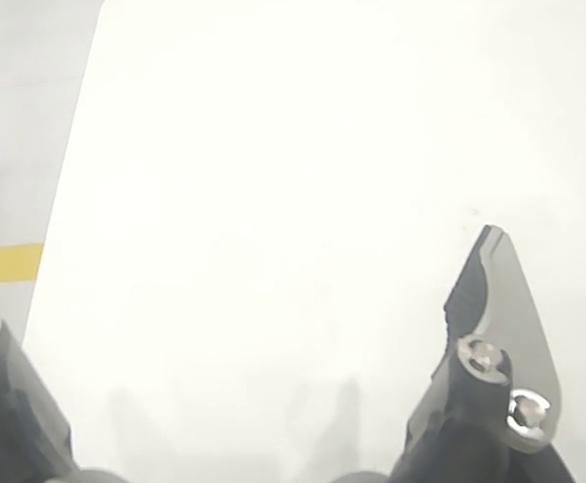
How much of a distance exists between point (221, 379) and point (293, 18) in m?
0.342

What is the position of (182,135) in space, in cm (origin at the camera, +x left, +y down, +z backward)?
(9.1, -8.7, -37.9)

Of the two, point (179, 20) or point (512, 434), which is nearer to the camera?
point (512, 434)

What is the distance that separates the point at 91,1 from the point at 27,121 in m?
0.619

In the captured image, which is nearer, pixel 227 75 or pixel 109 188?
pixel 109 188

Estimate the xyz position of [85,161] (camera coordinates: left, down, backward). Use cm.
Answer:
(17.1, -6.6, -37.1)

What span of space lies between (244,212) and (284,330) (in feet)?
0.301

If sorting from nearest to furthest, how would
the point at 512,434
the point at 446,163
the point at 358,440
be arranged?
the point at 512,434
the point at 358,440
the point at 446,163

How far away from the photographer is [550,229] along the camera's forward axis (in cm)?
31.6

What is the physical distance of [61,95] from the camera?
4.693 feet

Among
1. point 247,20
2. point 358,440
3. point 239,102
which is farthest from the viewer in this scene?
point 247,20

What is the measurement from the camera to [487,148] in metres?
0.352

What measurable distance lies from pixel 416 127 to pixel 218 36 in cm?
21.2

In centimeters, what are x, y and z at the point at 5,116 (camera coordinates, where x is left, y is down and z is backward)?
(93.6, -40.5, -141.0)

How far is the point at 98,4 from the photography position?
1.655 meters

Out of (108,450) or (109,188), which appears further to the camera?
(109,188)

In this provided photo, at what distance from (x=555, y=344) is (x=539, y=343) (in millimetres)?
210

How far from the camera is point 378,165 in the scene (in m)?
0.350

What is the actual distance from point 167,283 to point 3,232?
3.699 ft

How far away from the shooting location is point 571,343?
280 millimetres

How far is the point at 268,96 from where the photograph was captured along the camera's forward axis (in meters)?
0.395

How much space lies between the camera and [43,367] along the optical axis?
28.7cm

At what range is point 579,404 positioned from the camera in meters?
0.264
